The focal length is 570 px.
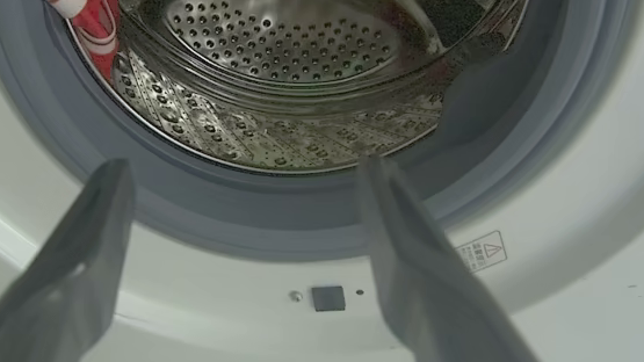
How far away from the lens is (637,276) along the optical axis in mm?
373

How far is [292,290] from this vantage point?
414 mm

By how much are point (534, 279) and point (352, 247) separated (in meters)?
0.118

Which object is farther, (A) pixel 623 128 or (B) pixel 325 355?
(B) pixel 325 355

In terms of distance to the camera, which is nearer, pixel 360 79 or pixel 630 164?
pixel 630 164

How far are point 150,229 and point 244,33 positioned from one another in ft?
1.321

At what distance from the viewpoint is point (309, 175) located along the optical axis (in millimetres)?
427

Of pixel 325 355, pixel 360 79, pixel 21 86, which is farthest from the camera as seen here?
pixel 360 79

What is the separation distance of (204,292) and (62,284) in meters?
0.347

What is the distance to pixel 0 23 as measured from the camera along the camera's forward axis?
0.976 feet

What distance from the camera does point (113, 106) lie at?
405 millimetres

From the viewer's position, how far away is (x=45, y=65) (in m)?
0.326

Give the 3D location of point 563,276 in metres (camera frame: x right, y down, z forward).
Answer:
(0.150, 0.060, 0.380)

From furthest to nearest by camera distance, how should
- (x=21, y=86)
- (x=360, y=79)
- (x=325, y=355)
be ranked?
(x=360, y=79) > (x=325, y=355) > (x=21, y=86)

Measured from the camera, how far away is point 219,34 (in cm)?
71.8

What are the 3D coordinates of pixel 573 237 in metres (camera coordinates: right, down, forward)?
(0.154, 0.035, 0.374)

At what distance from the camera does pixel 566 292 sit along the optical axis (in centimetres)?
38.2

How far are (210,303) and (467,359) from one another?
370mm

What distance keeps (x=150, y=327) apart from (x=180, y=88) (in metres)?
0.369

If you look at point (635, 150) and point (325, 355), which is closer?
point (635, 150)

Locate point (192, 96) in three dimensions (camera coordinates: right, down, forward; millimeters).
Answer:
(-166, -106, 708)

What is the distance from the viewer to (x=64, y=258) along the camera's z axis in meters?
0.084

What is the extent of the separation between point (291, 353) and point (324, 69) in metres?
0.428
